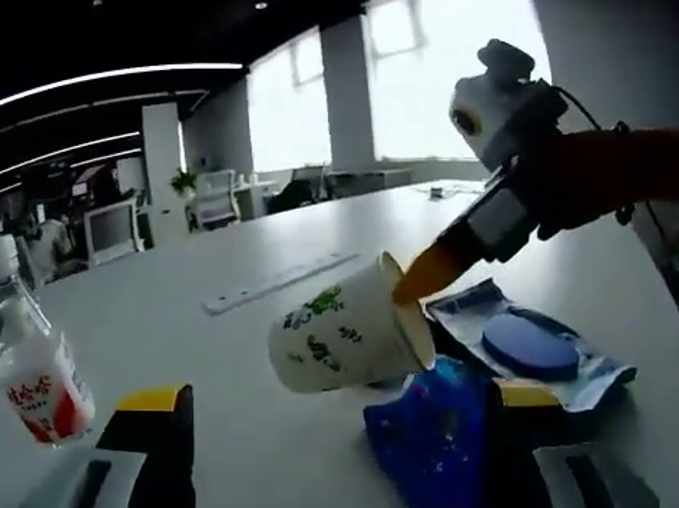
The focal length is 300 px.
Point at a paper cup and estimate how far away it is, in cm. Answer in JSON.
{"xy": [348, 335], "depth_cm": 15.0}
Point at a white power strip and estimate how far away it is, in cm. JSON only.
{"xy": [301, 271], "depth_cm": 51.0}
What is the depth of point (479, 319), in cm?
28.4
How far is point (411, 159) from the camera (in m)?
2.541
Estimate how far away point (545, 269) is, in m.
0.397
